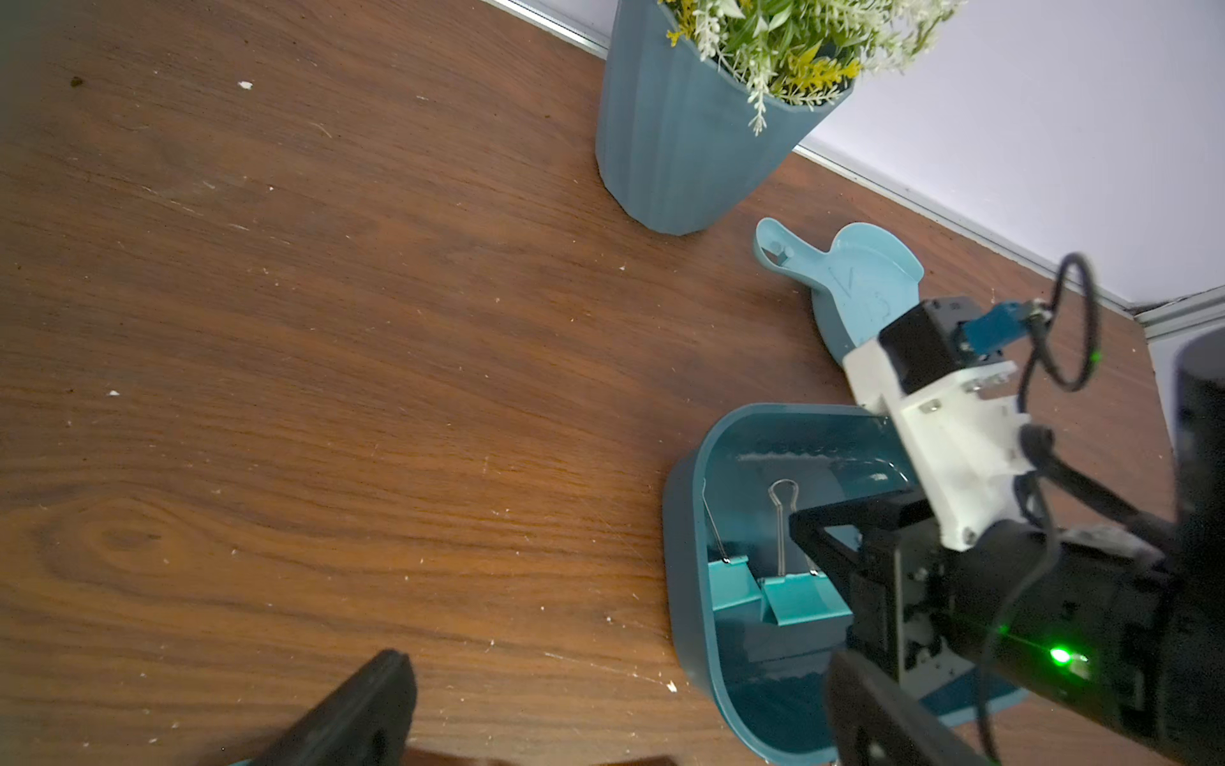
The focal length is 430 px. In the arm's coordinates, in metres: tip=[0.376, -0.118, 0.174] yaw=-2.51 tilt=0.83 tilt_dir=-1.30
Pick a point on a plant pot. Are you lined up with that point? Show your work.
Plant pot: pixel (683, 157)
Where the gripper would land if lowered vertically: (509, 589)
Error right in the image ≈ 0.074 m
Error up in the image ≈ 0.222 m
Image right, in the arm's axes = (cos(yaw), sin(yaw)) = (cos(-2.51), sin(-2.51)) = (-0.807, -0.590)
Image up, in the arm's axes = (-sin(yaw), cos(yaw)) = (0.590, -0.807)
Move = error right · image right + error up · image up = 0.074 · (-0.807, -0.590) + 0.222 · (0.590, -0.807) = (0.071, -0.223) m
Target = tip + move = (0.376, -0.118) + (0.071, -0.223) = (0.447, -0.341) m
Distance to move = √(0.071² + (-0.223)²) = 0.234 m
Lined up (within 0.02 m)? 0.234 ≥ 0.02, so no
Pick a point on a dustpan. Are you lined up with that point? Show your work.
Dustpan: pixel (861, 277)
Where the gripper would land if lowered vertically: (509, 589)
Error right in the image ≈ 0.288 m
Error up in the image ≈ 0.231 m
Image right, in the arm's axes = (cos(yaw), sin(yaw)) = (cos(-2.51), sin(-2.51)) = (-0.807, -0.590)
Image up, in the arm's axes = (-sin(yaw), cos(yaw)) = (0.590, -0.807)
Move = error right · image right + error up · image up = 0.288 · (-0.807, -0.590) + 0.231 · (0.590, -0.807) = (-0.096, -0.356) m
Target = tip + move = (0.376, -0.118) + (-0.096, -0.356) = (0.280, -0.474) m
Distance to move = √((-0.096)² + (-0.356)²) = 0.369 m
Lined up (within 0.02 m)? 0.369 ≥ 0.02, so no
